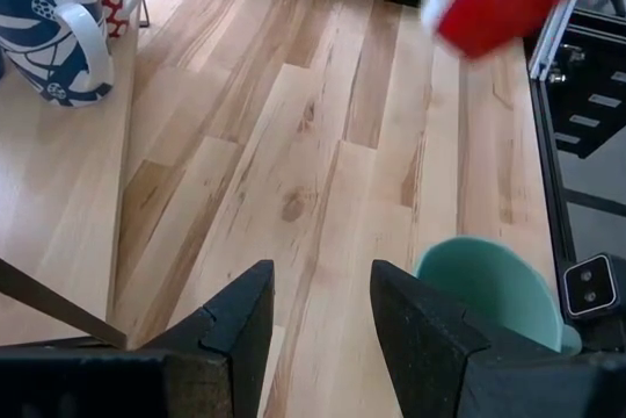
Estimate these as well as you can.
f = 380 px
I need to move sideways to line up with the green mug near (470, 267), and the move is 11.0 cm to the right.
The distance from the camera to the green mug near (470, 267) is 25.6 cm.
The sideways and vertical offset from the gripper's axis to the handle near (86, 23) is 15.2 cm to the left and 9.0 cm up.
